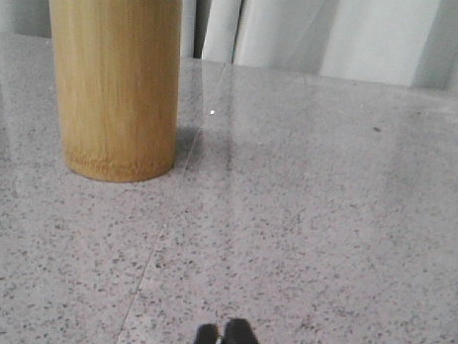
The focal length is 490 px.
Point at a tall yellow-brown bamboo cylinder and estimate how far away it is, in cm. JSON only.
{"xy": [116, 87], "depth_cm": 29.1}
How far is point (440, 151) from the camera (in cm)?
44.4
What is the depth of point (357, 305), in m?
0.243
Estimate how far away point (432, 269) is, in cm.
27.8
